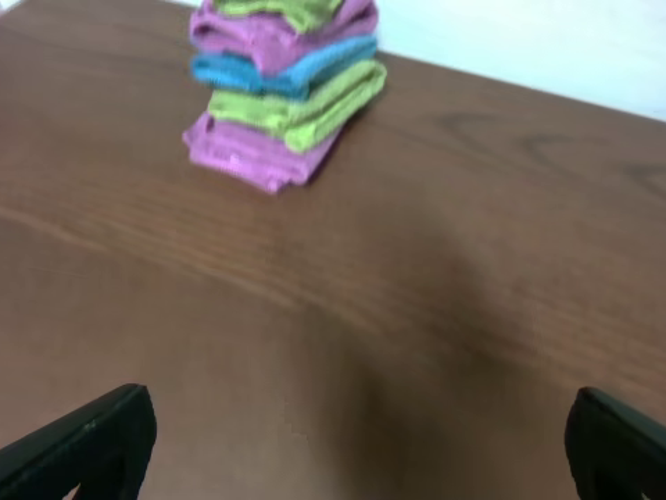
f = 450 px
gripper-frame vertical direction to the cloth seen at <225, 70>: Up.
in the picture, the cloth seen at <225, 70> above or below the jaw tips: Above.
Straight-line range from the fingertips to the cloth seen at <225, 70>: 35 centimetres.
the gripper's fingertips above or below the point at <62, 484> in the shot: Above.
